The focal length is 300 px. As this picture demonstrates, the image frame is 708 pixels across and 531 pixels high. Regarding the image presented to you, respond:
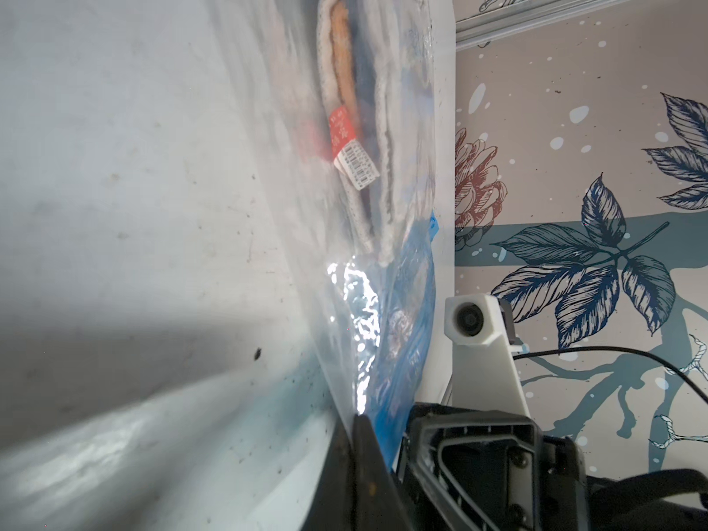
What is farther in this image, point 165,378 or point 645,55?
point 645,55

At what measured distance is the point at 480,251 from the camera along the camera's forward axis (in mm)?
681

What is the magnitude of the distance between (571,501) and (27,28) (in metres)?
0.235

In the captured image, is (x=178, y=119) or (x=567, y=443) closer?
(x=178, y=119)

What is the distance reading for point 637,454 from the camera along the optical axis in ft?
1.845

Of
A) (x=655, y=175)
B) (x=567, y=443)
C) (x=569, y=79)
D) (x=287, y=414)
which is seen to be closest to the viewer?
(x=287, y=414)

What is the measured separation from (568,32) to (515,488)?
2.667ft

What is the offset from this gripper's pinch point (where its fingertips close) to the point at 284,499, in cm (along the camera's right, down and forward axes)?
(-2.8, 4.1, 2.7)

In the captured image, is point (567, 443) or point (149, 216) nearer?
point (149, 216)

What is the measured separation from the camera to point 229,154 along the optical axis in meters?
0.089

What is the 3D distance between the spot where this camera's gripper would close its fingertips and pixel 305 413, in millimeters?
47

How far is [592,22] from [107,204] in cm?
87.8

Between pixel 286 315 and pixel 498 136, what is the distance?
70.7 cm

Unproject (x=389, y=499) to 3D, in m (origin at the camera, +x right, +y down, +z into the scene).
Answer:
(0.008, 0.047, 0.064)

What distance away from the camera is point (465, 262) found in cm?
69.8

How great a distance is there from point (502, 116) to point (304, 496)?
2.469ft

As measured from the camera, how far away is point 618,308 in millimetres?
563

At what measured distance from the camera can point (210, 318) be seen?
0.087 metres

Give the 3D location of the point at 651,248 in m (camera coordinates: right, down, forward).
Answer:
(0.532, -0.028, 0.539)

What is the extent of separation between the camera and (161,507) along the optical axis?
7.7 centimetres

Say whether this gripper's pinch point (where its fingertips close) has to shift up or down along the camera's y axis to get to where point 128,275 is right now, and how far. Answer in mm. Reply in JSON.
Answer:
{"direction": "up", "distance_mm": 46}

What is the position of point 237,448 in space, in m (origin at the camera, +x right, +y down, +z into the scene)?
(-0.039, 0.057, 0.100)

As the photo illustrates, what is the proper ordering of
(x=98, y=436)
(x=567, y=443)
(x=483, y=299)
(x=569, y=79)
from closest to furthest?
1. (x=98, y=436)
2. (x=567, y=443)
3. (x=483, y=299)
4. (x=569, y=79)

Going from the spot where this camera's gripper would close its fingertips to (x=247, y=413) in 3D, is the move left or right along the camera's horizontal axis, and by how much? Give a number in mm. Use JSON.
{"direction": "left", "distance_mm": 36}

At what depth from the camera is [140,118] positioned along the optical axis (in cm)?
6.7

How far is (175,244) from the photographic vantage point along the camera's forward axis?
0.076 m

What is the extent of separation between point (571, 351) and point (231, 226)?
2.337ft
